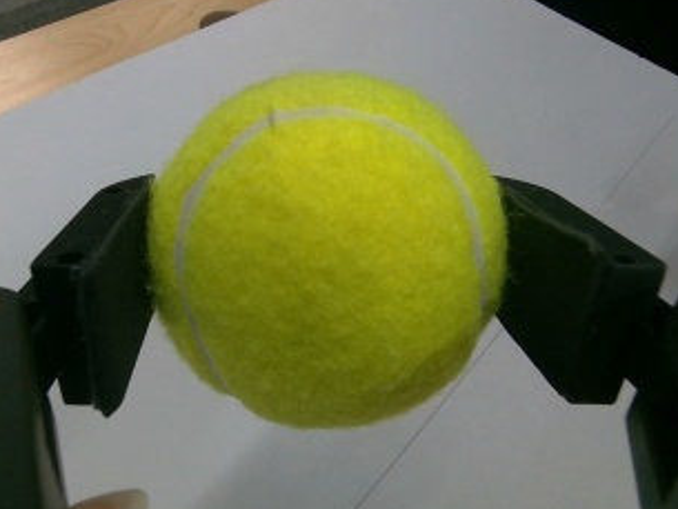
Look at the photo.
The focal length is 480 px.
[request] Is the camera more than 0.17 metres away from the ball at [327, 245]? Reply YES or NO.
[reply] NO
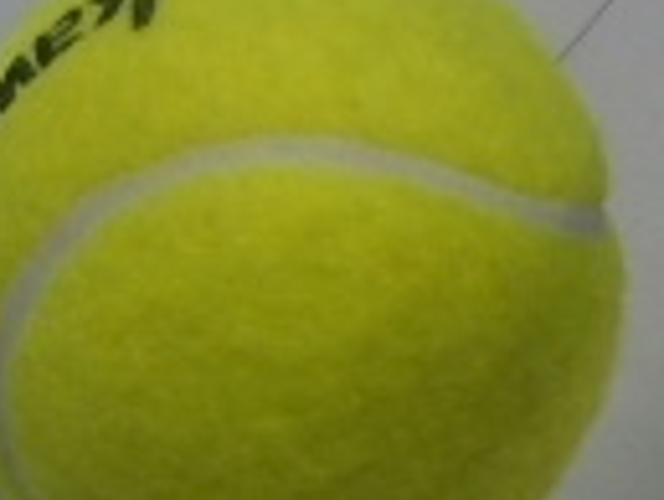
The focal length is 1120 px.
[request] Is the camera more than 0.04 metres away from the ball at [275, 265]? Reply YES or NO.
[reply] YES
